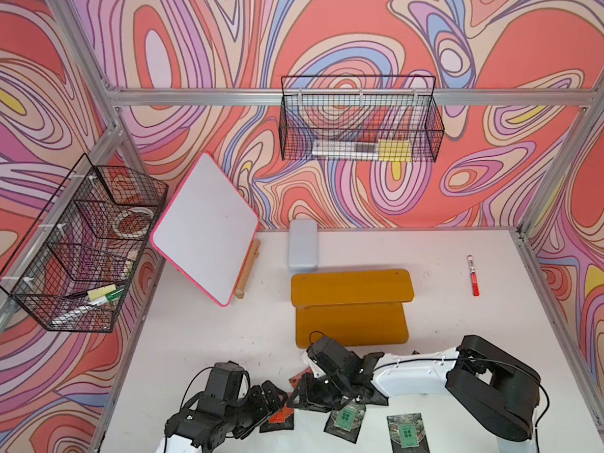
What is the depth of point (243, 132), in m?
1.01
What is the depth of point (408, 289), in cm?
90.5
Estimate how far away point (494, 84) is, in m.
0.92
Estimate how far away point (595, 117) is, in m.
0.94
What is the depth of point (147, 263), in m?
1.14
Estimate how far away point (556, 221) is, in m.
1.11
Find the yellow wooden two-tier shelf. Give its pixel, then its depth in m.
(356, 308), 1.027 m
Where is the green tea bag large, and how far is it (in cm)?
(407, 436), 82.1 cm
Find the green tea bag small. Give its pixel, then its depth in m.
(345, 423), 0.836 m
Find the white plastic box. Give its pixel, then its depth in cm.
(303, 232), 119.5 cm
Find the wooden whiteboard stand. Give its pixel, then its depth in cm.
(254, 253), 109.3 cm
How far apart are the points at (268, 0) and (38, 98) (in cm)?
49.6
